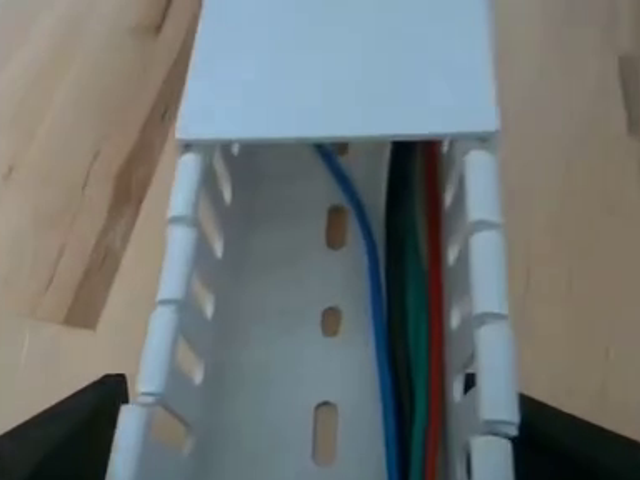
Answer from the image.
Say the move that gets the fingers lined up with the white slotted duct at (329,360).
0.8 cm to the right / 0.4 cm up
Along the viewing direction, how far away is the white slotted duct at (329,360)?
11.7 cm
